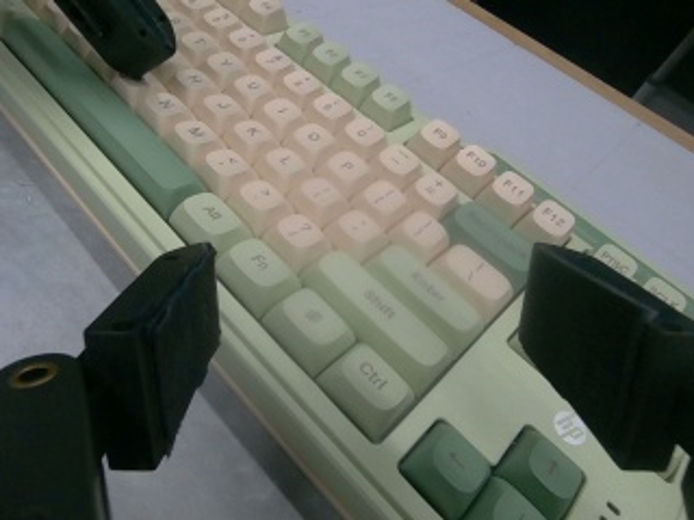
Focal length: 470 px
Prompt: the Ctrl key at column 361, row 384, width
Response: 0.8 in

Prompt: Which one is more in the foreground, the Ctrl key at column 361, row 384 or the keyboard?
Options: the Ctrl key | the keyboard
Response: the Ctrl key

